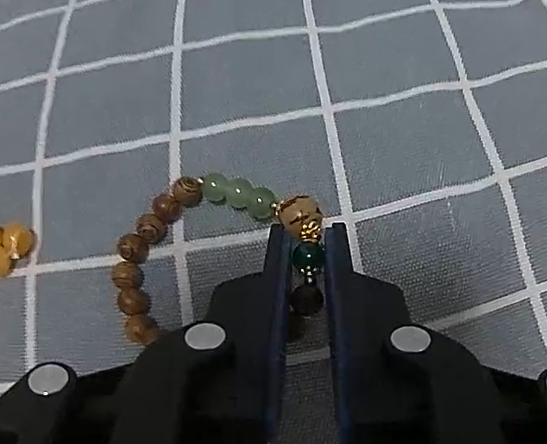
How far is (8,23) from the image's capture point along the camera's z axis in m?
0.182

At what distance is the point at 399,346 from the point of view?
0.074 meters

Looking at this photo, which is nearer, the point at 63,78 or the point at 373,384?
the point at 373,384

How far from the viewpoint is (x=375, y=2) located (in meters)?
0.172

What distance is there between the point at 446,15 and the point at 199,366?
6.12 inches

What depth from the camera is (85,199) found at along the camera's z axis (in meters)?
0.150

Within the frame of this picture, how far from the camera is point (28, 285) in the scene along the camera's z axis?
141 mm

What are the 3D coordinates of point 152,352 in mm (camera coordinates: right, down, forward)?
(-18, 20, 73)

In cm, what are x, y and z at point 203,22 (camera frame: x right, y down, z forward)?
(-2.7, -7.2, 17.3)

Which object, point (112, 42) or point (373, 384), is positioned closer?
point (373, 384)

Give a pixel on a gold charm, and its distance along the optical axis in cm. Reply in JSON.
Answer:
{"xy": [301, 215], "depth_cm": 13.6}

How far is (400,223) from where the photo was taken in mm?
141

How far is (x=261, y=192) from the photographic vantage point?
144 mm

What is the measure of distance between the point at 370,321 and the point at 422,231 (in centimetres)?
6.4

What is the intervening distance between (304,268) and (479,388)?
61 mm

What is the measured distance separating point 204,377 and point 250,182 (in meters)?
0.082

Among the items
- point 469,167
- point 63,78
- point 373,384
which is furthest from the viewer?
point 63,78

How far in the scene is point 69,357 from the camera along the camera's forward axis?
13.3 cm
